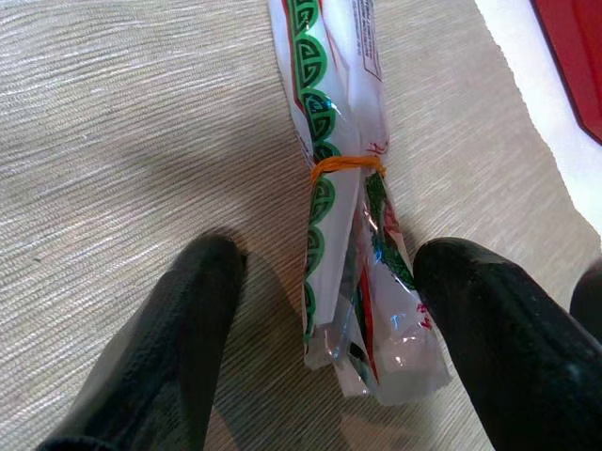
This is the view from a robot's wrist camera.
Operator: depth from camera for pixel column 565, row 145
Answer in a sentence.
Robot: I'd say 20.0 cm.
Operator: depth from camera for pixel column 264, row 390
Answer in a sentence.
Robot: I'd say 9.7 cm.
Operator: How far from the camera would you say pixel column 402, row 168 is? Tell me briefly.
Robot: About 13.7 cm.
